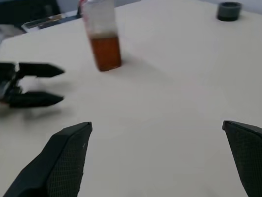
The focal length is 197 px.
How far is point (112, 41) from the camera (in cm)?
38.8
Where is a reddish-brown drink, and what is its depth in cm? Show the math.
Pixel: (106, 53)
Endpoints: (104, 37), (109, 70)
Size in the image = sqrt((109 - 104)^2 + (70 - 37)^2) = 33 px
Actual size: about 6.8 cm
Depth = focal length * actual size / size in the image = 197 * 6.8 / 33 = 40.6 cm
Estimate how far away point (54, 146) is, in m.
0.07
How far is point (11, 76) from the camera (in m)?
0.32
